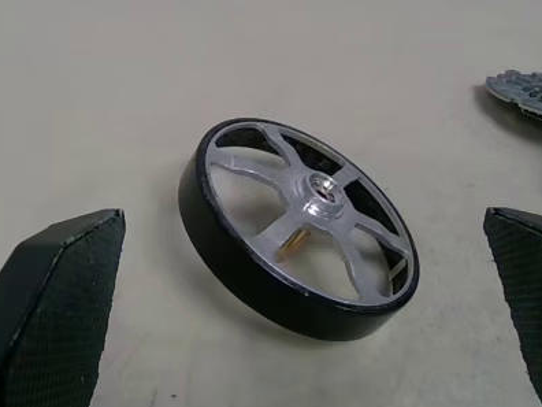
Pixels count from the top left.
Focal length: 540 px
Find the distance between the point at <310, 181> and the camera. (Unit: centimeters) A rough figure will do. The point at <310, 181> sits about 17 cm away.
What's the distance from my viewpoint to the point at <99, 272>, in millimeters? Depth: 88 mm.
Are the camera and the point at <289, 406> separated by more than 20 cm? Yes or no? No
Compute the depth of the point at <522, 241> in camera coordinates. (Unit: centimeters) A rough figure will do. 9 cm from the camera.
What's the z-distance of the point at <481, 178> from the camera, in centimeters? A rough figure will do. Approximately 24 cm.
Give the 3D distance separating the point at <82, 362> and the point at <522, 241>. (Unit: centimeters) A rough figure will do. 7 cm
